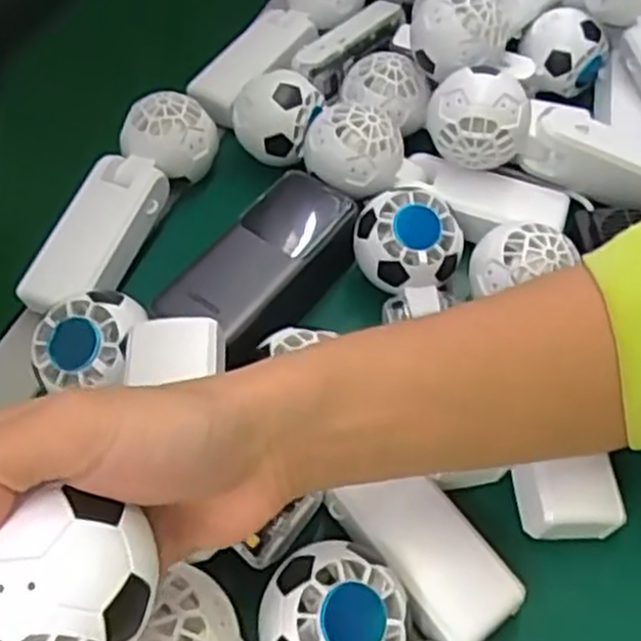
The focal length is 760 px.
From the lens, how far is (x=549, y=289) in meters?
0.342

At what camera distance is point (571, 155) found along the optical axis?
0.454 meters

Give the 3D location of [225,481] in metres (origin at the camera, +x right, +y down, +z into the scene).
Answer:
(-0.030, 0.051, 0.253)

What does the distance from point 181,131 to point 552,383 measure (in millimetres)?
287

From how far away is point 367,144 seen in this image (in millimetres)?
451

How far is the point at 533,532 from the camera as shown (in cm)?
37.2

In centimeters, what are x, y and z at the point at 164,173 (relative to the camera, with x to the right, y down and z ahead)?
(-10.0, -9.5, 48.0)

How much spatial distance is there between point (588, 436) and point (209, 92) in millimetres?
344

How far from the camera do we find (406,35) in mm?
541

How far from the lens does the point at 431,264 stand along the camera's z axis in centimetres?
42.5

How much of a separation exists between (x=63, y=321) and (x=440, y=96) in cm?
25.3

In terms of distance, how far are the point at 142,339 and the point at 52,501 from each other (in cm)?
15.3

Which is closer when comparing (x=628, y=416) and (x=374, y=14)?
(x=628, y=416)

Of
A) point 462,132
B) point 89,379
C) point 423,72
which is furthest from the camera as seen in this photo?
point 423,72

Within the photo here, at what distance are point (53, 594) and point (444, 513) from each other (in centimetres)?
19.2

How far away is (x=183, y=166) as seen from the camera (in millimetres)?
486

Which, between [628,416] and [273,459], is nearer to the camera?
[273,459]

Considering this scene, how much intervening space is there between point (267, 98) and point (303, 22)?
0.392 ft

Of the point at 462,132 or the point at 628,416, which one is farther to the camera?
the point at 462,132

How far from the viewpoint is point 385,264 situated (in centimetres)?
42.6

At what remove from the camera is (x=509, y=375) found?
0.309m

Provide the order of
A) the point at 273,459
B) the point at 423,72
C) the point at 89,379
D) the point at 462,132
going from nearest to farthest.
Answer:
the point at 273,459 → the point at 89,379 → the point at 462,132 → the point at 423,72

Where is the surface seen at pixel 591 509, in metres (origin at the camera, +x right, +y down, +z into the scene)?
(0.127, 0.087, 0.361)
